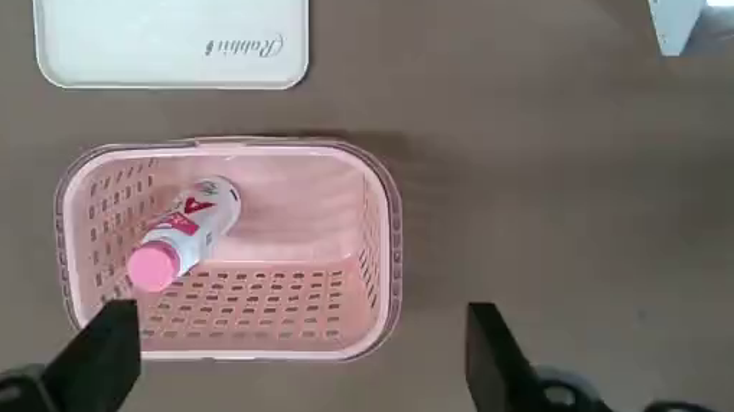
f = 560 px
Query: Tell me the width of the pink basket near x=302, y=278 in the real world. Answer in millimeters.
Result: ~201 millimeters
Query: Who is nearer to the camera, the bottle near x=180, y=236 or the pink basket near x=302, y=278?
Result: The bottle
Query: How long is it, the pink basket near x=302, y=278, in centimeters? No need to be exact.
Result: ~30 centimeters
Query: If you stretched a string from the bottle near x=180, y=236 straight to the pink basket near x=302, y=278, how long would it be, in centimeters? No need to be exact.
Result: ~19 centimeters
